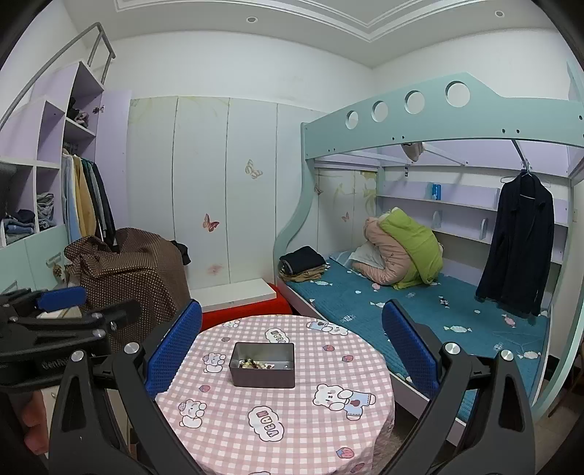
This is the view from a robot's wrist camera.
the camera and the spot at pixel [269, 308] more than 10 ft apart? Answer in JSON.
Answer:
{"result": false}
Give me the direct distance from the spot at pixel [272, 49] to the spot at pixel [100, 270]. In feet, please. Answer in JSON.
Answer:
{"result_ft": 6.8}
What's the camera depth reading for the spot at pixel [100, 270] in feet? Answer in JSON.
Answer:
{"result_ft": 2.2}
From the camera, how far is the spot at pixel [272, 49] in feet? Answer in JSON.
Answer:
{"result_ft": 4.9}
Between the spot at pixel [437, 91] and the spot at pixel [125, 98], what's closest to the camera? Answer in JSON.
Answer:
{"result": "spot at pixel [437, 91]"}
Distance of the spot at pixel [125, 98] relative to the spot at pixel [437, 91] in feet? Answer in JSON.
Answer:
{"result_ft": 6.1}
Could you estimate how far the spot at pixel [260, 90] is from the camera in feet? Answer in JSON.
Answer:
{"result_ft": 5.0}
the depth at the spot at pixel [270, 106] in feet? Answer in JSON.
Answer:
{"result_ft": 5.2}
